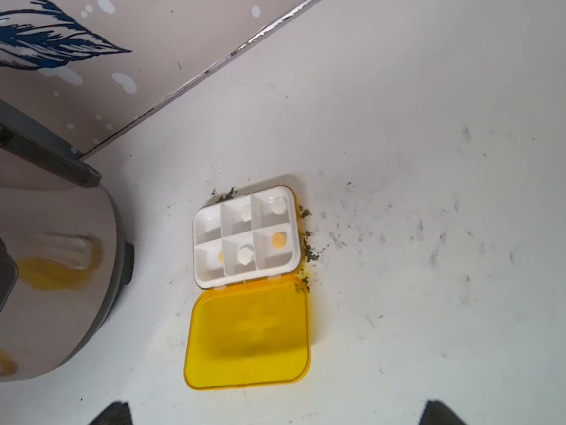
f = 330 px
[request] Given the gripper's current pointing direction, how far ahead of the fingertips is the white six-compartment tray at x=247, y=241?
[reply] 16.7 cm
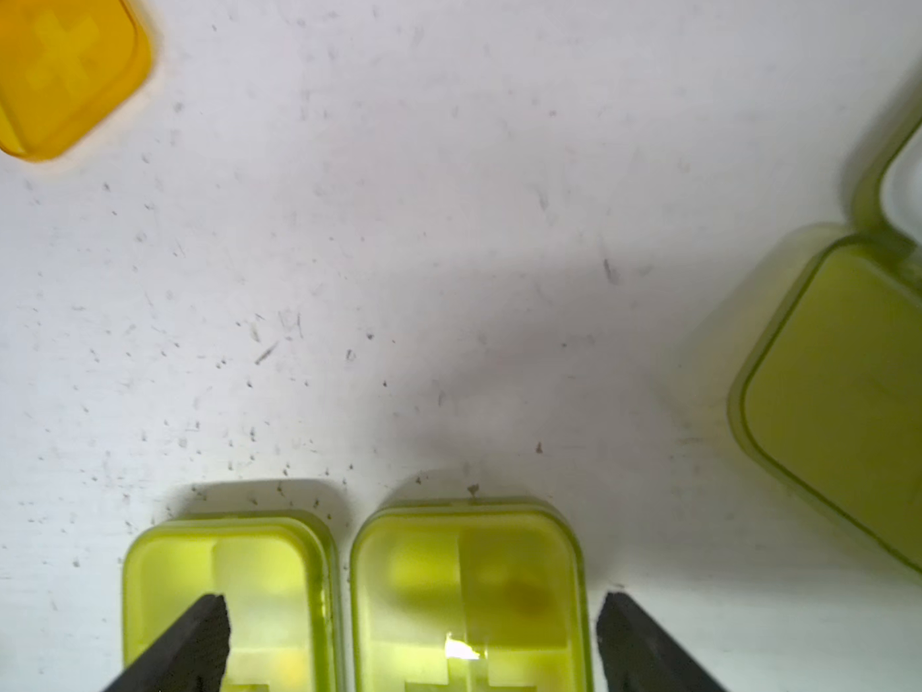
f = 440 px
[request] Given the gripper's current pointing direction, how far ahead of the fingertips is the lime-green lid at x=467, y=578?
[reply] 2.8 cm
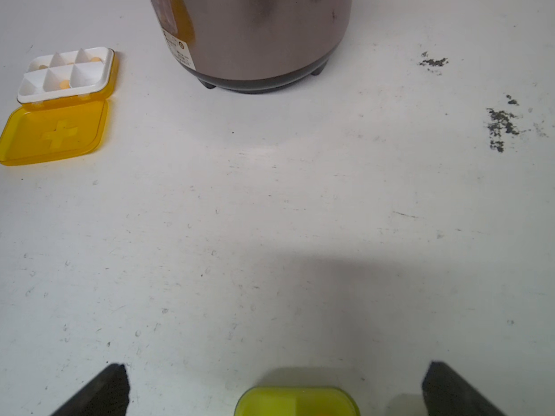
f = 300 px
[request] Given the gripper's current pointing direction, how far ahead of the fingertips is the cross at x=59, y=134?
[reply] 23.4 cm
